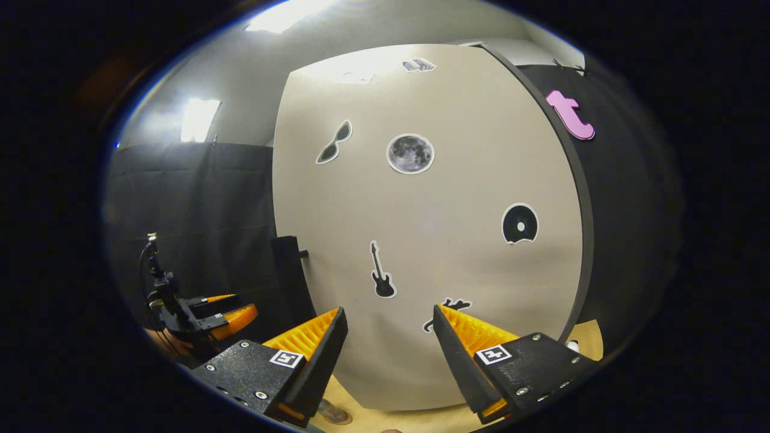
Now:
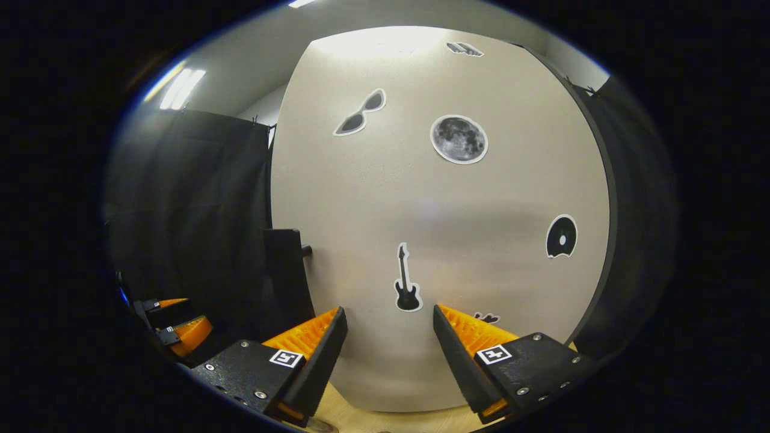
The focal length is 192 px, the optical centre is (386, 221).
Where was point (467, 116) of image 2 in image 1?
[416, 133]
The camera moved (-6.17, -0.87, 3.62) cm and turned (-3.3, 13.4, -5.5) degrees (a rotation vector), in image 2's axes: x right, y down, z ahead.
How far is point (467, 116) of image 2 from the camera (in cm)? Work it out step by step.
In image 1: (416, 133)
Lens distortion: too large to triangulate
Depth ≈ 12.6 cm
